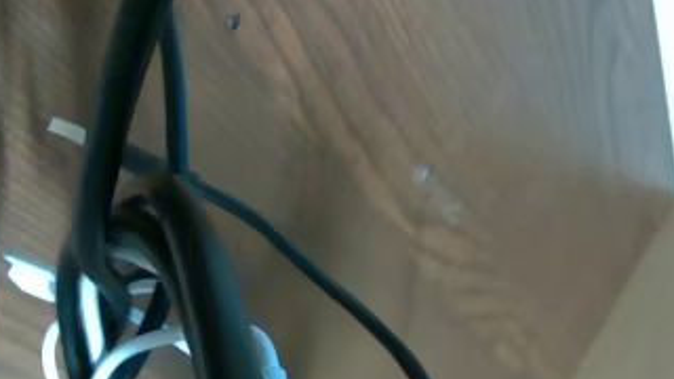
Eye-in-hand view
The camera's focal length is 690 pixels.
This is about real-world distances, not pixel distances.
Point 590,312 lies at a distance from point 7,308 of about 73.6 cm.
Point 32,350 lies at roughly 29.5 cm from the camera.
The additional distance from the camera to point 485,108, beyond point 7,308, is 23.0 cm.
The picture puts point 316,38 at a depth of 36.2 cm.
